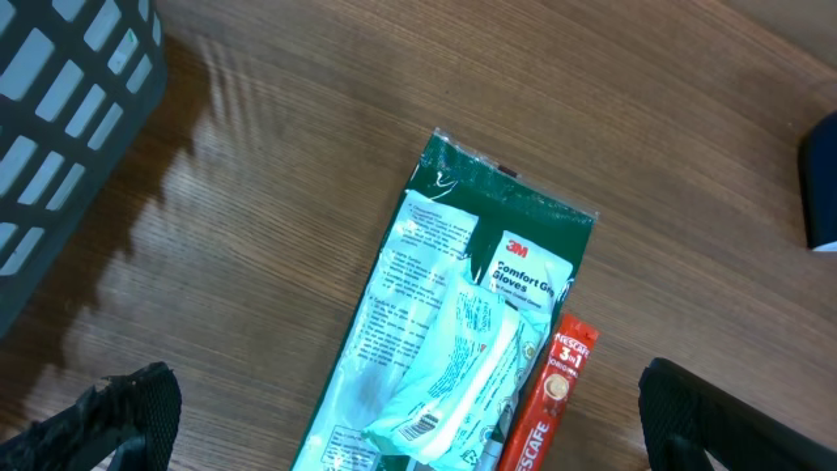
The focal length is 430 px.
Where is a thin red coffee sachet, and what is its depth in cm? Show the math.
Pixel: (573, 339)
Edge pixels: (532, 392), (565, 406)
Span in pixels = √((565 - 532)² + (406 - 392)²) = 36 px
Real span ≈ 2.6 cm
Depth = focal length · real span / span in pixels = 430 · 2.6 / 36 = 31.1 cm
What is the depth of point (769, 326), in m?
0.35
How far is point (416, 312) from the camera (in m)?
0.28
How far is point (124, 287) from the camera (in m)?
0.26
